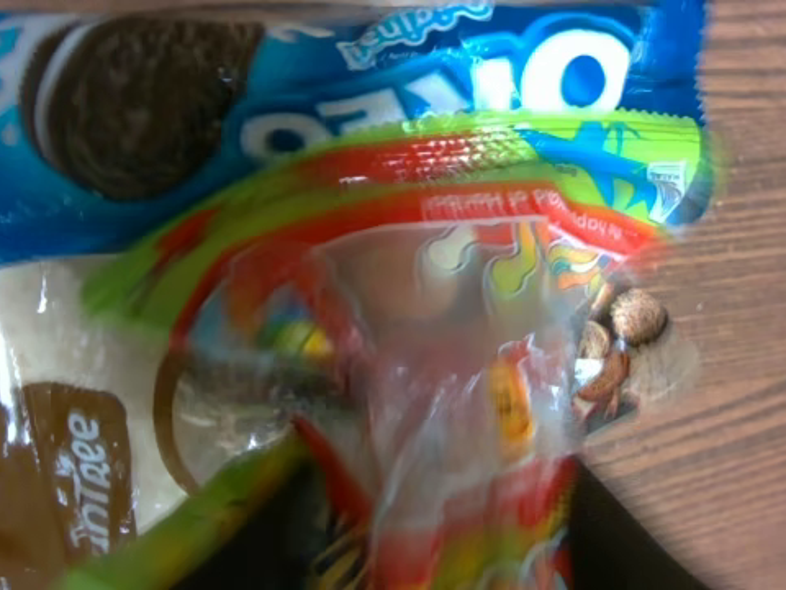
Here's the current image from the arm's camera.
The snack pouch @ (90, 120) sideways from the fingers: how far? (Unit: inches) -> Close to 2.5 inches left.
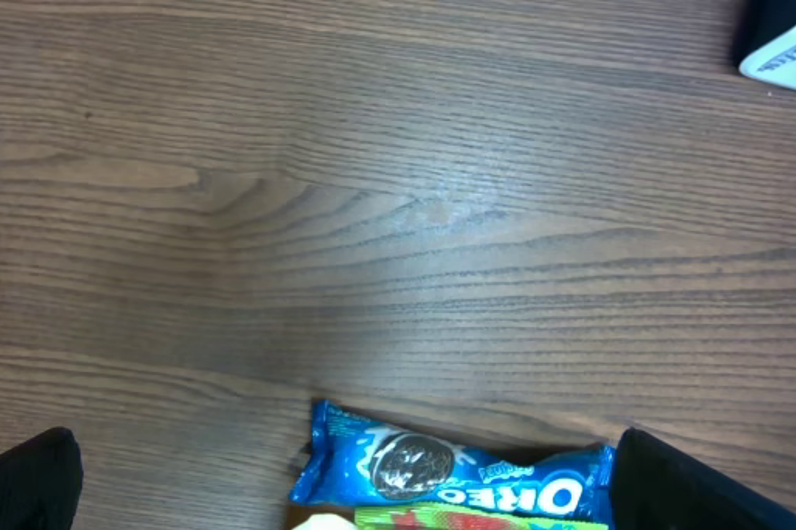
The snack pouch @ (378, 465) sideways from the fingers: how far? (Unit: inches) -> Close to 0.9 inches right.
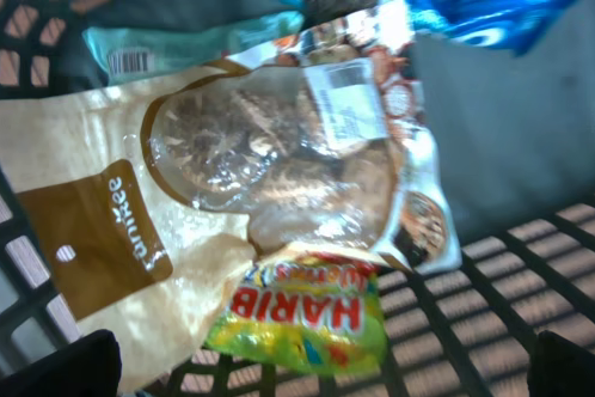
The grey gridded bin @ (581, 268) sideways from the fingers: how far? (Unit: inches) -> Close to 6.1 inches right.
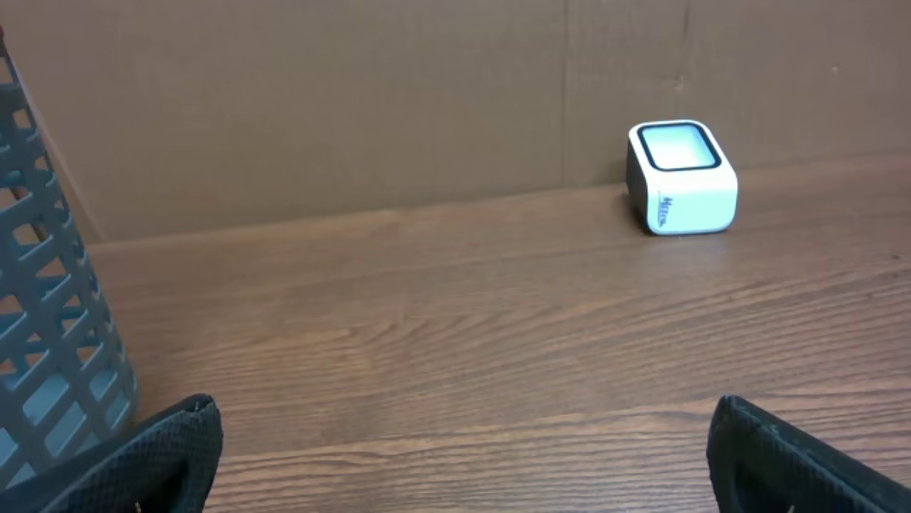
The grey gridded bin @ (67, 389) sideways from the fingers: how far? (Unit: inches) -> Close to 8.0 inches left.
